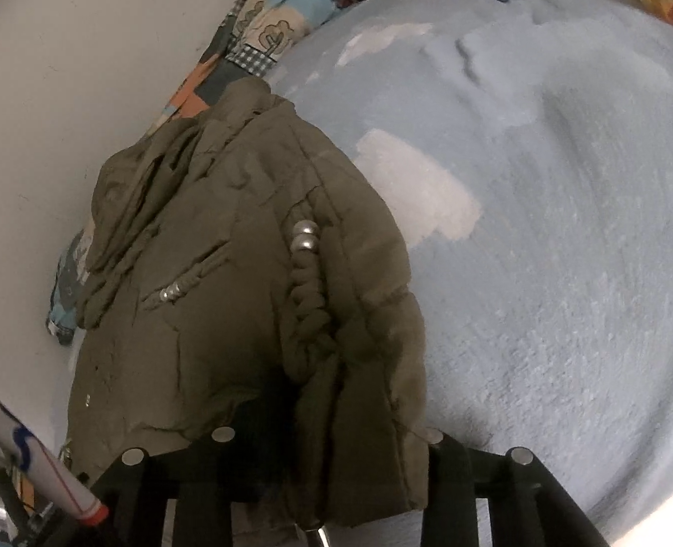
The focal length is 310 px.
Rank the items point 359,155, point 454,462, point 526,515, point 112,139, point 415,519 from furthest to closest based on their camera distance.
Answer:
point 112,139 → point 359,155 → point 415,519 → point 454,462 → point 526,515

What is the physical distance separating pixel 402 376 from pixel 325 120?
0.767 ft

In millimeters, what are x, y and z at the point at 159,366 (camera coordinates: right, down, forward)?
(-112, 58, 165)

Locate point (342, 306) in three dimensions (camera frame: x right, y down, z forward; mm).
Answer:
(2, 12, 109)

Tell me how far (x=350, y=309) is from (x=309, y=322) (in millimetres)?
16

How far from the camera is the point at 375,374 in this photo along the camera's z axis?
0.088 meters

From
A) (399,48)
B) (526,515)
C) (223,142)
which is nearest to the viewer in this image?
(526,515)

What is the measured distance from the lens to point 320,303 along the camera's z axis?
0.114 m

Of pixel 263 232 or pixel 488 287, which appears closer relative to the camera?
pixel 488 287

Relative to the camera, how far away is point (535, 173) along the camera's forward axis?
0.111 metres

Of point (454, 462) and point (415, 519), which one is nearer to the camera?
point (454, 462)

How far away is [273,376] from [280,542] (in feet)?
0.289

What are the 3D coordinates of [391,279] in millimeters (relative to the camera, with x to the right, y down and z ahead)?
(19, 2, 106)

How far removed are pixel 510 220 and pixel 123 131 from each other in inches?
54.49

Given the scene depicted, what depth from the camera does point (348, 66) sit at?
29.6 centimetres

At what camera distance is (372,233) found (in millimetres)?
118

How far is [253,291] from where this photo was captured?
143 millimetres

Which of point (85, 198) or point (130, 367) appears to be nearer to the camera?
point (130, 367)

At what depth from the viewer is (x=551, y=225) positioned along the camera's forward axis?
0.098 metres

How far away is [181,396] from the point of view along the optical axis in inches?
5.63

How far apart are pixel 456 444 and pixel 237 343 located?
104mm

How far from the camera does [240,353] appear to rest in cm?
13.3

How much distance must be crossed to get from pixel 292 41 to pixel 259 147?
586mm
